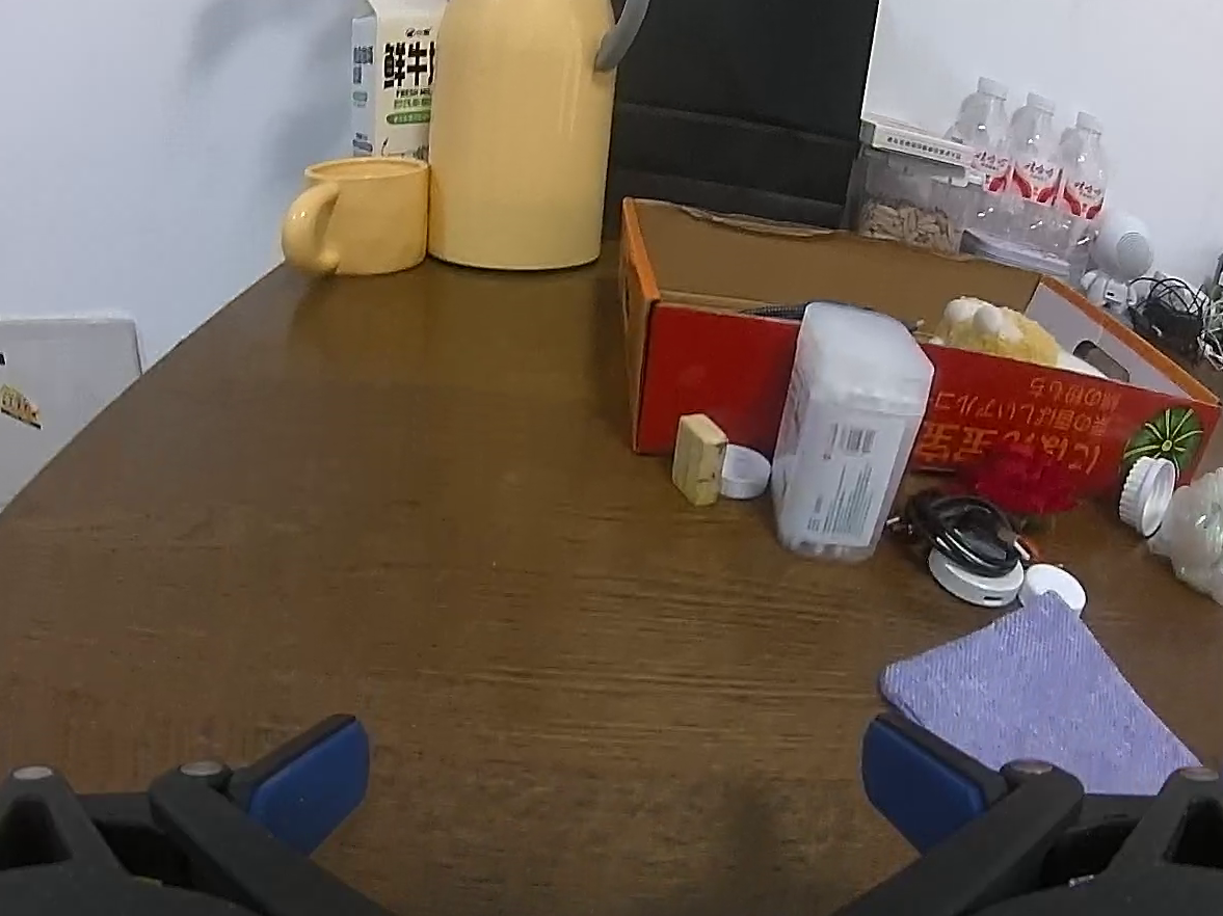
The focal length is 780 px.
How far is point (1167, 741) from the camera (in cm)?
22.0
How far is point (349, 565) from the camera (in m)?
0.27
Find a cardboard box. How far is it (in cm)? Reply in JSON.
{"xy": [699, 274], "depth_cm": 52.0}
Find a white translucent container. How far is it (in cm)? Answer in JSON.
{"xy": [860, 381], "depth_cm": 25.2}
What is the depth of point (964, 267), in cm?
51.6
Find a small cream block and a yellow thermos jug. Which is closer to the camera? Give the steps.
Small cream block: at (699, 448), depth ≈ 30.4 cm
Yellow thermos jug: at (531, 44), depth ≈ 46.1 cm
Compare the depths: 30.4 < 46.1
Closer to the camera: small cream block
